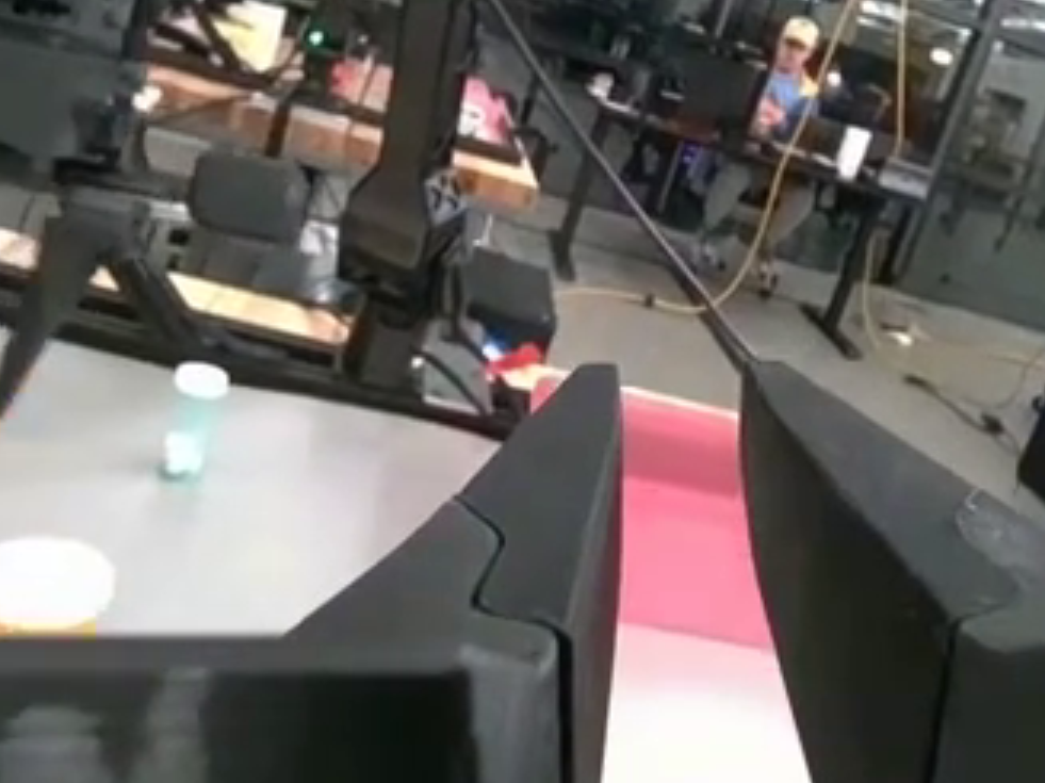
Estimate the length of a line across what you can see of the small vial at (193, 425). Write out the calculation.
Actual size ≈ 7.1 cm
Edge pixels: (186, 477), (203, 367)
Size in the image = √((203 − 186)² + (477 − 367)²) = 111 px
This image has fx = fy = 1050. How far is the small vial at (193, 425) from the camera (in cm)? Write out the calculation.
Depth = focal length × actual size / size in the image = 1050 × 7.1 / 111 = 67.2 cm
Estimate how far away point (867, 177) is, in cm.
408.1
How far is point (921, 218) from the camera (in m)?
4.25
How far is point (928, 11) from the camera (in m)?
4.06
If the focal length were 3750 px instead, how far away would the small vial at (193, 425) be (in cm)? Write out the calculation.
Depth = focal length × actual size / size in the image = 3750 × 7.1 / 111 = 239.9 cm
